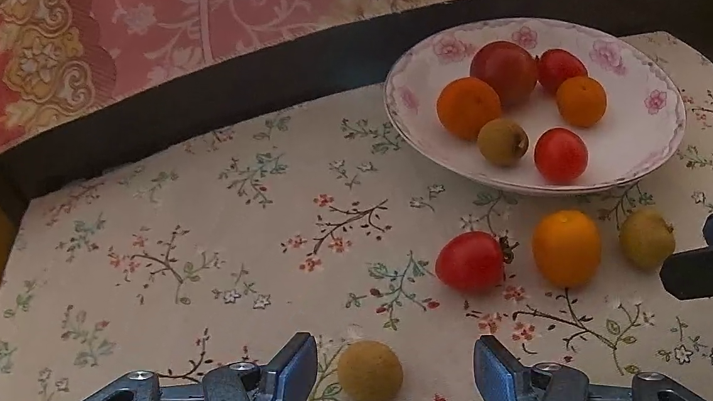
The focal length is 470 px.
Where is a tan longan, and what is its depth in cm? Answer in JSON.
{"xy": [369, 371], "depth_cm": 17.4}
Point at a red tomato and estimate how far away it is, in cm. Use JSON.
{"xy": [470, 262], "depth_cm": 20.1}
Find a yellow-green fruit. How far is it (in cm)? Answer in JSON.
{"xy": [646, 238], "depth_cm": 19.6}
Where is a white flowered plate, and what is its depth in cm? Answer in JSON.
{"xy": [532, 187], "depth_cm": 20.9}
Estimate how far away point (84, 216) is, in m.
0.281
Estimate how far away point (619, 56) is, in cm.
28.3
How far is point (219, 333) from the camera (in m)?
0.214
